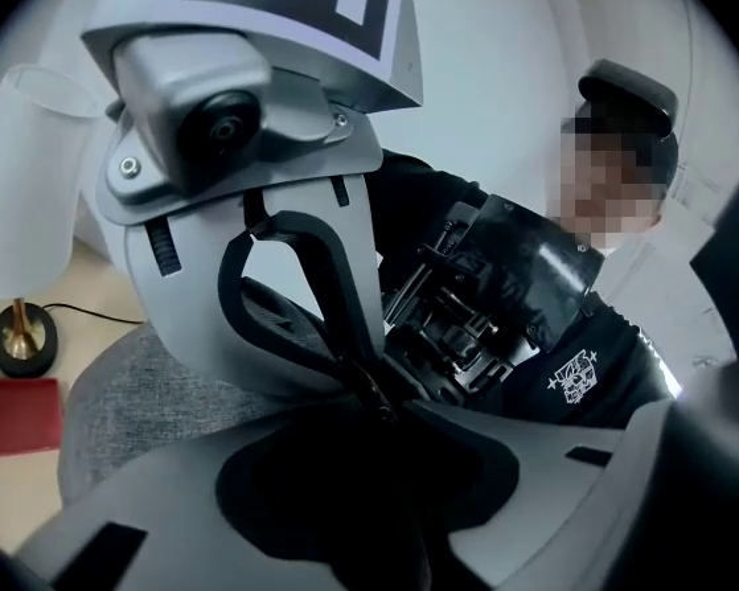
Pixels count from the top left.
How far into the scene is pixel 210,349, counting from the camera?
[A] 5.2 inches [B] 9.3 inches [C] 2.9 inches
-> [C]
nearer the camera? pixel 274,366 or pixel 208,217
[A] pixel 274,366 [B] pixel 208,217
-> [B]
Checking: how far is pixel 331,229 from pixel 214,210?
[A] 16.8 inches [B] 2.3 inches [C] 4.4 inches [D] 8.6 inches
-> [B]
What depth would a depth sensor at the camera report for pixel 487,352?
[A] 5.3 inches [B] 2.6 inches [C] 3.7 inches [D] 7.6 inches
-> [D]
